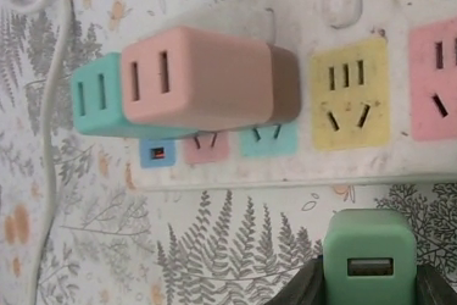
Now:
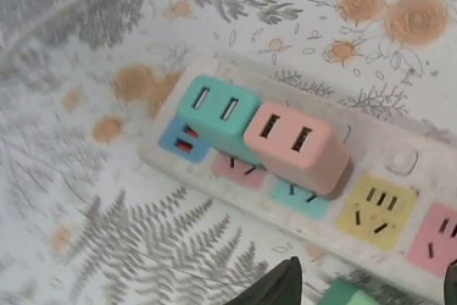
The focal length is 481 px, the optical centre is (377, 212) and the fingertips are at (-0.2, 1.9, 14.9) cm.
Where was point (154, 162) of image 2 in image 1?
[147, 188]
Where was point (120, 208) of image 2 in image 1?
[175, 242]
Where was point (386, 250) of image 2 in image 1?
[384, 143]
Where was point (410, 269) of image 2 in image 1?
[424, 151]
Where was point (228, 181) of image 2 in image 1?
[203, 165]
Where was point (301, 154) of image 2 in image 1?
[173, 91]
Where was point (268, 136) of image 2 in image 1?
[140, 94]
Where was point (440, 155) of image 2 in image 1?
out of view
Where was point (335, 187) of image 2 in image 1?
[276, 101]
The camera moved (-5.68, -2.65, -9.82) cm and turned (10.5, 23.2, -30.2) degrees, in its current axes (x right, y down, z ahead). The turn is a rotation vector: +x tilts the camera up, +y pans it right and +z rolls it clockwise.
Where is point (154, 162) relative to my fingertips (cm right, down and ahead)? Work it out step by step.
In image 1: (147, 188)
Lens distortion: small
Without the rotation = (147, 188) rotated by (-10.5, -23.2, 30.2) degrees = (-112, 70)
Parallax in x = -112 - 154 = -266 px
Pixels from centre = -112 - 377 = -489 px
Depth = (focal length * move right - pixels from centre * move ahead) / parallax = (481 * (-5.68) - (-489) * (-9.82)) / (-266) = (-2732.08 - 4801.98) / (-266) = -7534.06 / (-266) = 28.3 cm
Right of the camera ~ -13.3 cm
Down from the camera ~ -3.0 cm
Offset = (right, down, depth) - fingertips = (-13.3, -3.0, 28.3) - (-0.2, 1.9, 14.9) = (-13.1, -4.9, 13.4) cm
Between the fingers? no
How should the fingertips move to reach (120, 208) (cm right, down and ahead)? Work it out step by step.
In image 1: (175, 242)
Lens distortion: small
Without the rotation = (175, 242) rotated by (-10.5, -23.2, 30.2) degrees = (-122, 148)
Parallax in x = -122 - 120 = -242 px
Pixels from centre = -122 - 377 = -499 px
Depth = (focal length * move right - pixels from centre * move ahead) / parallax = (481 * (-5.68) - (-499) * (-9.82)) / (-242) = (-2732.08 - 4900.18) / (-242) = -7632.26 / (-242) = 31.5 cm
Right of the camera ~ -17.0 cm
Down from the camera ~ -0.3 cm
Offset = (right, down, depth) - fingertips = (-17.0, -0.3, 31.5) - (-0.2, 1.9, 14.9) = (-16.8, -2.2, 16.6) cm
Between the fingers? no
